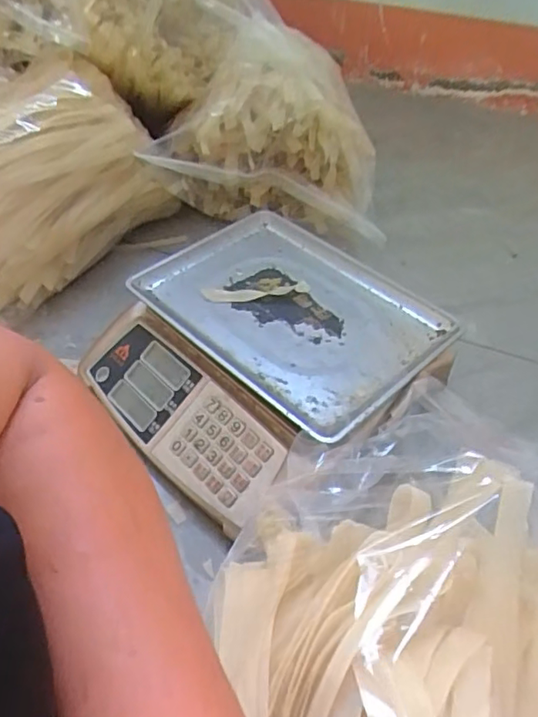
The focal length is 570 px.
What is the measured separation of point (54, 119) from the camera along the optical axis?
75.4 centimetres

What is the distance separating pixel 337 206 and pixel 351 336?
298 mm

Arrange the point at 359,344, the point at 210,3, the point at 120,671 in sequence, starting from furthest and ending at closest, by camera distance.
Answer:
1. the point at 210,3
2. the point at 359,344
3. the point at 120,671

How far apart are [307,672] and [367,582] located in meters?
0.056

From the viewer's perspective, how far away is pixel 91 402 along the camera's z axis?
286 millimetres

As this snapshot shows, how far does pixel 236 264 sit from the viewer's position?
2.414 feet

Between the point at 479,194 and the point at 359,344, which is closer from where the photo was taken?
the point at 359,344

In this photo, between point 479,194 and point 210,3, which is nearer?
point 210,3

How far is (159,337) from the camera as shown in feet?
2.248

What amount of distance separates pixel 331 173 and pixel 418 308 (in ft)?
1.085

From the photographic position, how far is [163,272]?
0.730 meters

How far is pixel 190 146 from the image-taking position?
0.838 meters

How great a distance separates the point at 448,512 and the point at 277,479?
0.243m

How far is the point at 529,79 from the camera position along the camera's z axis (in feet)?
4.144

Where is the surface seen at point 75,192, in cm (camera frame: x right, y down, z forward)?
(-26.2, -22.5, 77.2)

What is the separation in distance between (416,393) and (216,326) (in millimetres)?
237

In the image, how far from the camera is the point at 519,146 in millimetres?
1185

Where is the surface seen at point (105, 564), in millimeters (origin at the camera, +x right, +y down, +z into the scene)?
(-63, 79, 218)

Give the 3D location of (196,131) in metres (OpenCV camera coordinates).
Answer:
(-0.102, -0.321, 0.806)

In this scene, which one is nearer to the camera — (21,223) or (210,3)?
(21,223)

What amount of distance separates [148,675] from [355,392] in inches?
16.55

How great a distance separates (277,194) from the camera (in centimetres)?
91.3

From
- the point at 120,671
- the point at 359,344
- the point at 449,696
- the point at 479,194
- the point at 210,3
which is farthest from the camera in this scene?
the point at 479,194
